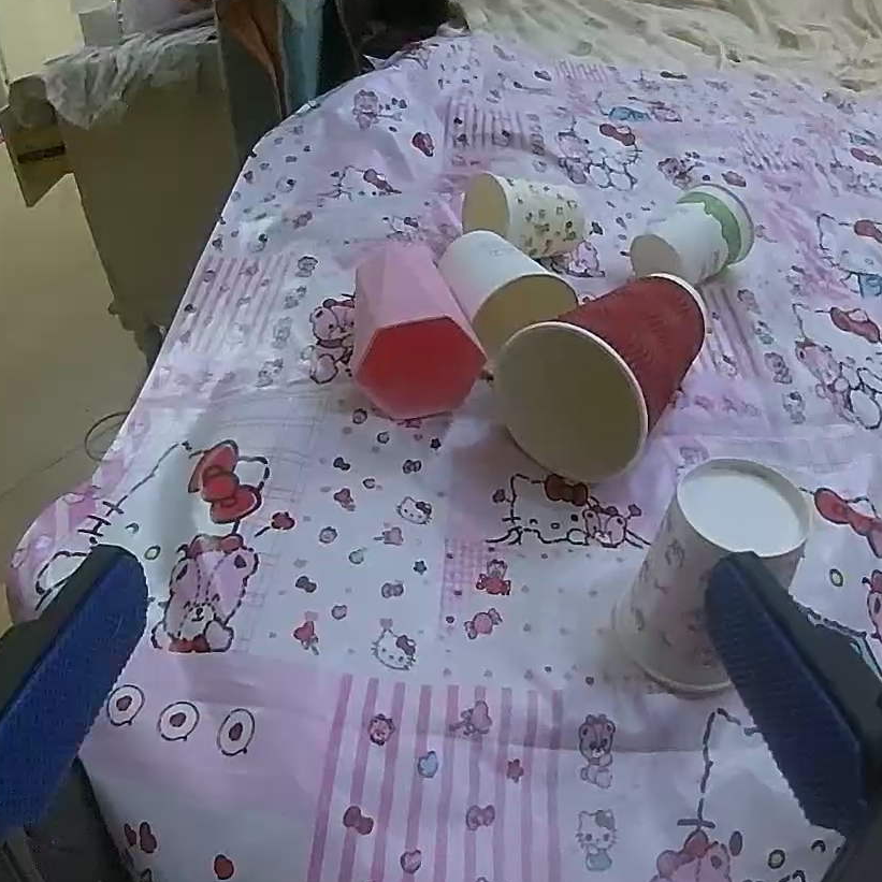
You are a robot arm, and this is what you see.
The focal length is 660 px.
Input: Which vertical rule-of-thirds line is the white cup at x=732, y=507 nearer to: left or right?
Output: right
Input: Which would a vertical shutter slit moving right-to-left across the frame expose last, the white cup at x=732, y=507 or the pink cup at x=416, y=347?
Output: the pink cup
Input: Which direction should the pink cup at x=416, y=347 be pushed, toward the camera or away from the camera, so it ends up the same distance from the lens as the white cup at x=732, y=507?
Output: toward the camera
